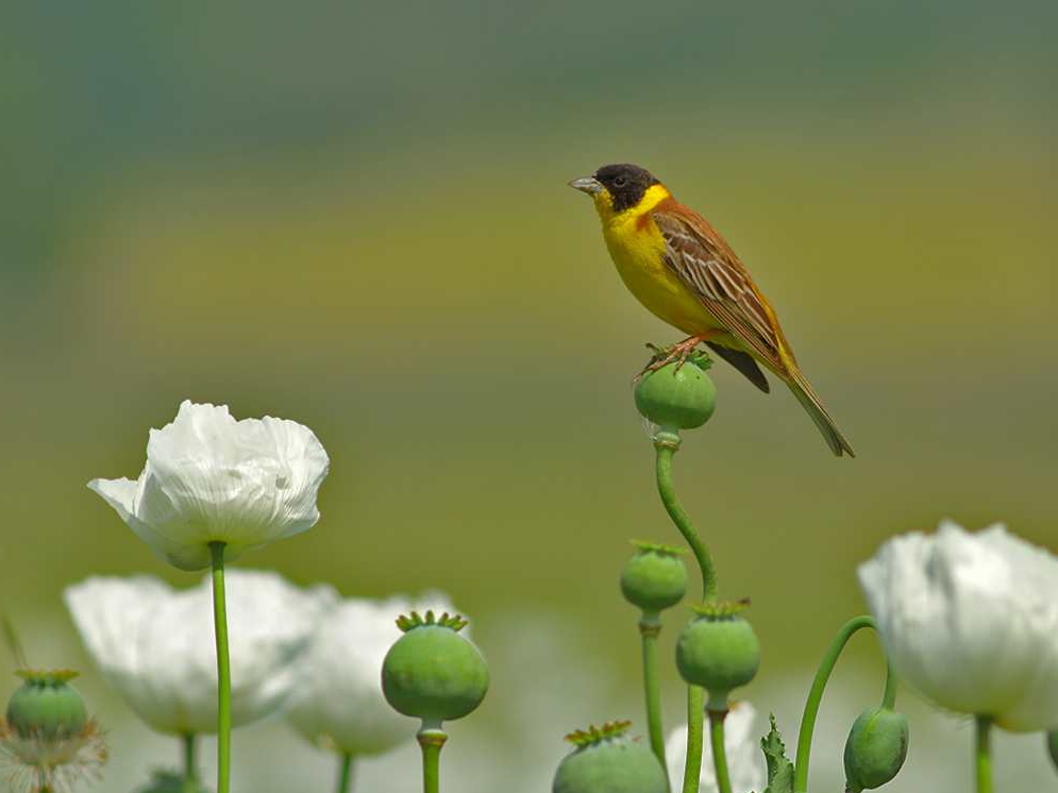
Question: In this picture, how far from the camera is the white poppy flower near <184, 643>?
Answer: 93.2 cm

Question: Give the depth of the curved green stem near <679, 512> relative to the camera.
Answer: 87.5 cm

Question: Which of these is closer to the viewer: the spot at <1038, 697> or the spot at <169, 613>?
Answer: the spot at <1038, 697>

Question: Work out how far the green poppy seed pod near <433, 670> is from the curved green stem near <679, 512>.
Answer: 13.0 cm

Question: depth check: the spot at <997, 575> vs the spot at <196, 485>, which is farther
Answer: the spot at <196, 485>

